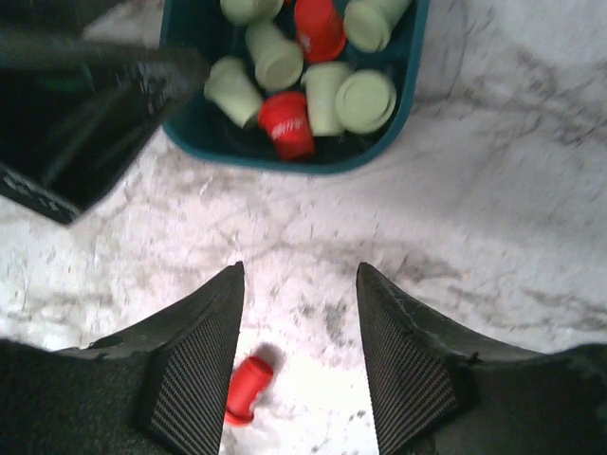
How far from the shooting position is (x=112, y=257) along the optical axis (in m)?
0.328

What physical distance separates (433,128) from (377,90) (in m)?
0.060

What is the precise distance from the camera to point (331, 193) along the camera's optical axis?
0.907ft

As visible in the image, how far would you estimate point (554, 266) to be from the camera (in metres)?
0.237

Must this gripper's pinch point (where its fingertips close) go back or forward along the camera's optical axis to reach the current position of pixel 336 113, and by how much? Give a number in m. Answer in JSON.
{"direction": "forward", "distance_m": 0.097}

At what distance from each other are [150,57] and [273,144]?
0.147m

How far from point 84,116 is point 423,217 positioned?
0.207 metres

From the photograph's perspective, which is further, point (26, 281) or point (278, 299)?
point (26, 281)

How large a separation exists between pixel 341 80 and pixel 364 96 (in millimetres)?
26

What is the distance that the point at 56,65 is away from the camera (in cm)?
12.0

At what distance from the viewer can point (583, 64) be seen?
234 mm

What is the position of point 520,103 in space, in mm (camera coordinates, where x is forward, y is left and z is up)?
(243, -142, 83)

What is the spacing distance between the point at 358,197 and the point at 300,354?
0.126 meters

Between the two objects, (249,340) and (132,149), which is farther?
(249,340)

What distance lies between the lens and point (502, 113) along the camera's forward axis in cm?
24.6

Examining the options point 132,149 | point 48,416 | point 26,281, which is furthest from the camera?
point 26,281

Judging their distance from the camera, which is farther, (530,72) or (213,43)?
(213,43)

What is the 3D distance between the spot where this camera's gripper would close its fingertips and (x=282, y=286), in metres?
0.140

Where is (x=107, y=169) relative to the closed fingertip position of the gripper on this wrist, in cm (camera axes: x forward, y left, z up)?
(0.0, 7.4, 4.2)

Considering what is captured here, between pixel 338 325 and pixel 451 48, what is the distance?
211 mm

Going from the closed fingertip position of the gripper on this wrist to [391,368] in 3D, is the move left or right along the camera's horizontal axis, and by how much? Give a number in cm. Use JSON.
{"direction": "right", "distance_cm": 2.6}

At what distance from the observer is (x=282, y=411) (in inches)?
11.23

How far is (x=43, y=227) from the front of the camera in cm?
35.0

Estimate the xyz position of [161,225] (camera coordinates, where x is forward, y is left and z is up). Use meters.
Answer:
(0.315, 0.122, 0.004)

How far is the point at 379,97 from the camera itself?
0.729 ft

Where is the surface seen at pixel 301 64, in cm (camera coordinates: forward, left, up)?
(26.5, 0.3, 11.8)

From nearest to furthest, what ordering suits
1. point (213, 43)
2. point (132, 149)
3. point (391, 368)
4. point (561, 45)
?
point (391, 368)
point (132, 149)
point (561, 45)
point (213, 43)
